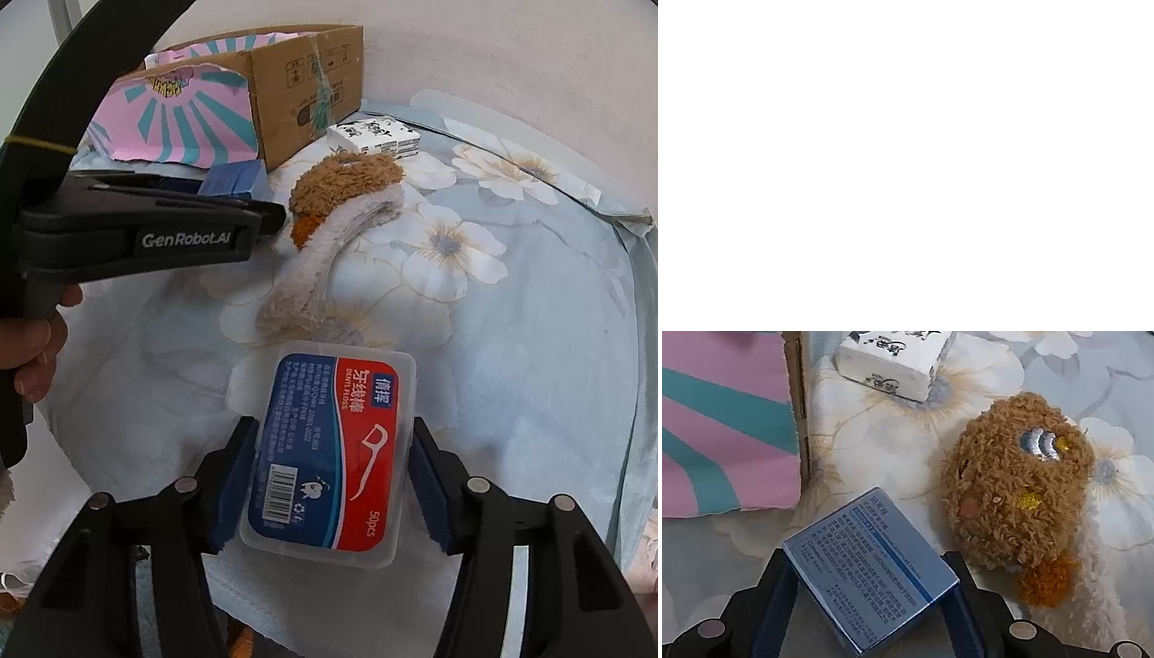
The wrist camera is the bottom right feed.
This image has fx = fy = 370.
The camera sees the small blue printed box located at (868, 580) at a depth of 0.093 m.
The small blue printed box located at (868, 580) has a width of 0.033 m.
